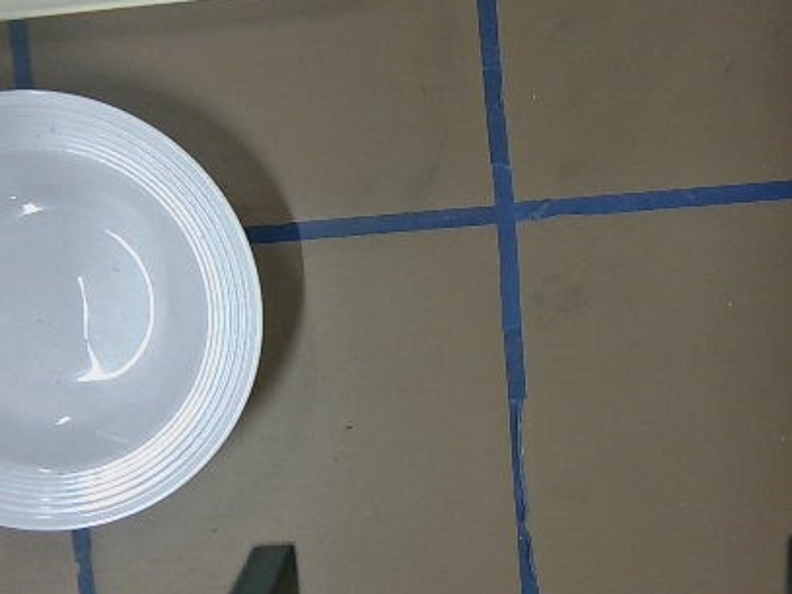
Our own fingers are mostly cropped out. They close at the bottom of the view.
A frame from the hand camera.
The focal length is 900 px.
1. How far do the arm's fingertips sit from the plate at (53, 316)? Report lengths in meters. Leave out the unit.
0.396
